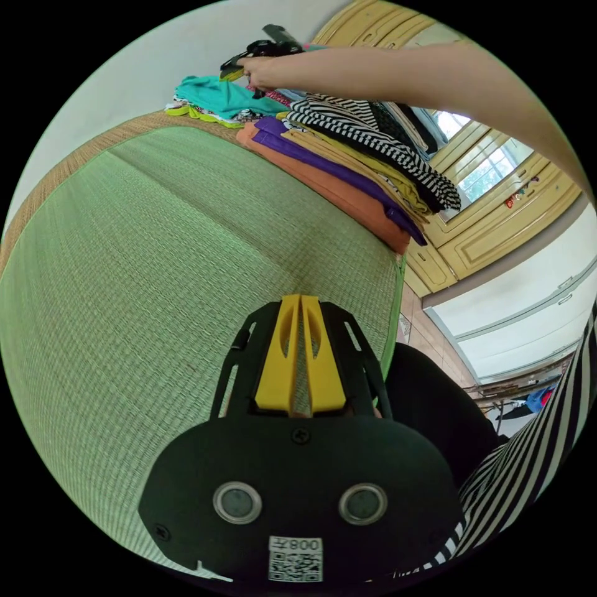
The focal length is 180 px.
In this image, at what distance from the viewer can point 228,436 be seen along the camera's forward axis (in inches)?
1.77

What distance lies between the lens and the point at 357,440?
44mm

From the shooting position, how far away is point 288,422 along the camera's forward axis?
5.1 centimetres

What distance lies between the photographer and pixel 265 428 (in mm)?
49

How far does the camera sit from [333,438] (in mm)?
46

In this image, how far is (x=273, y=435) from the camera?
47 millimetres

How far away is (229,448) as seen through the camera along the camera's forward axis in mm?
42

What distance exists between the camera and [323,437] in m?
0.046
